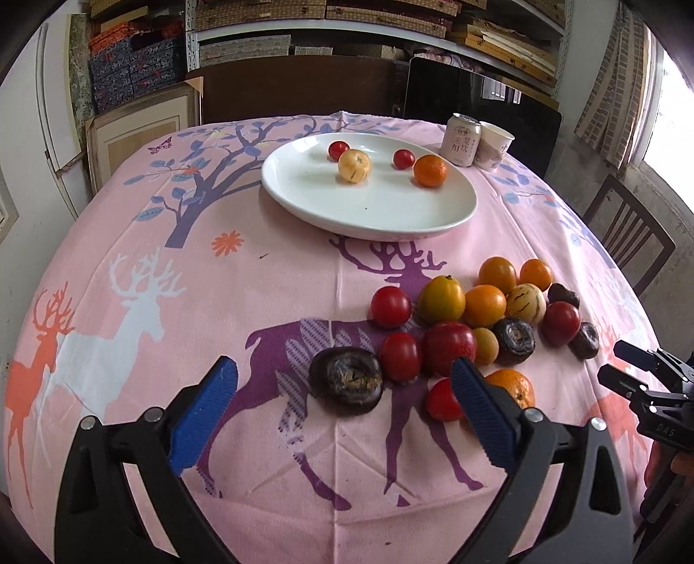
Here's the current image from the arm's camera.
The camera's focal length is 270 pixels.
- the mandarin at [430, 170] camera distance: 12.0 inches.
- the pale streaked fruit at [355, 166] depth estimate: 11.7 inches.
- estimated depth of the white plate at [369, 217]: 10.5 inches.
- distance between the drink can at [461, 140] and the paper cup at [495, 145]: 2.8 inches.
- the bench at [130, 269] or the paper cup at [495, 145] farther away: The paper cup.
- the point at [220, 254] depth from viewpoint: 8.9 inches.
